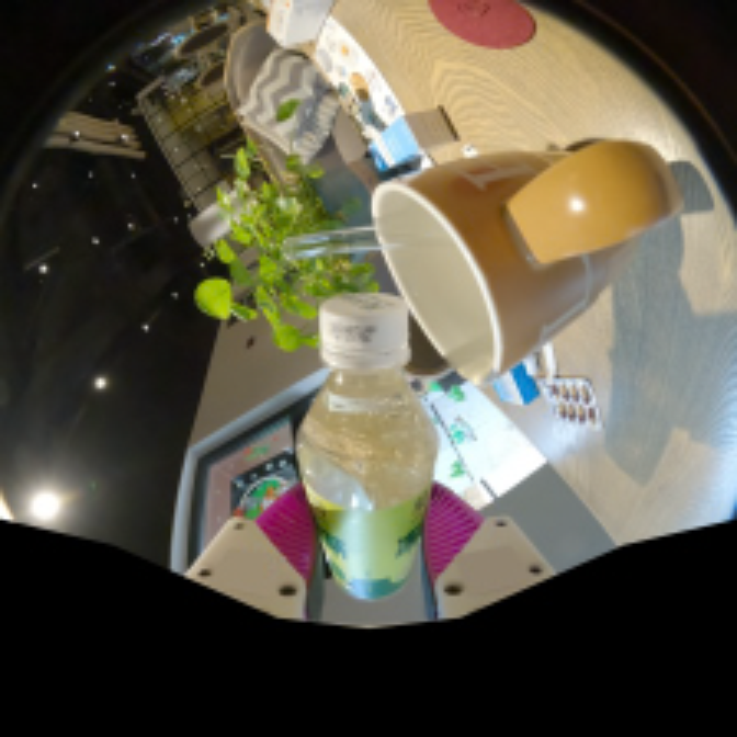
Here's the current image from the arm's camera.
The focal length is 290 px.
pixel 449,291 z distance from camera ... 144 mm
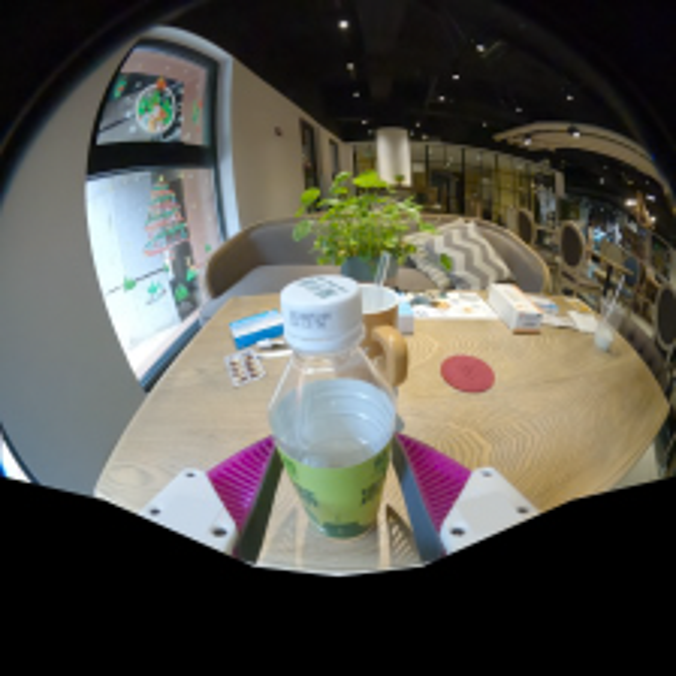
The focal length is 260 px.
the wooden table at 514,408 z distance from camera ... 294 mm
